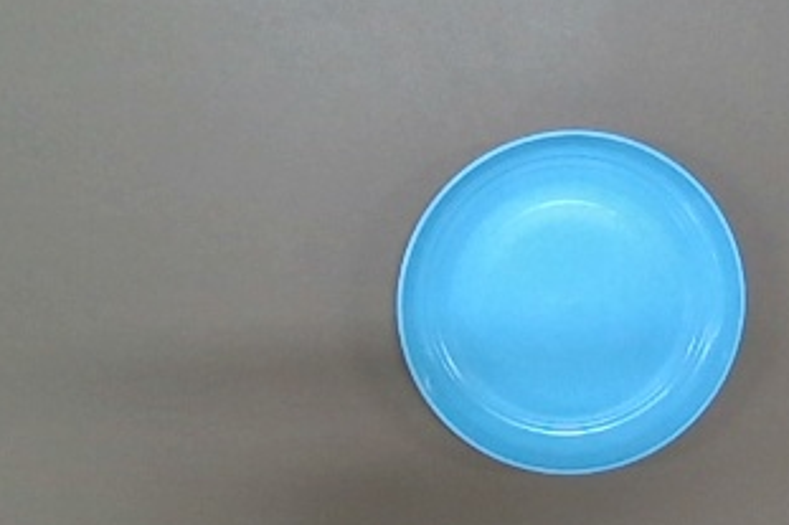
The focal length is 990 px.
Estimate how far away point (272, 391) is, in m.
0.58
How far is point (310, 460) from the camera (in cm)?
58.9
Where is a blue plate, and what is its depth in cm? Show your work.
Position in the image: (572, 277)
Edge pixels: (448, 425), (694, 179)
Size in pixels = √((694 − 448)² + (425 − 179)²) = 348 px
True size ≈ 19.7 cm
Distance from the camera = focal length × true size ÷ size in pixels = 990 × 19.7 ÷ 348 = 56.0 cm
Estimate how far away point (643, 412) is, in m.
0.58
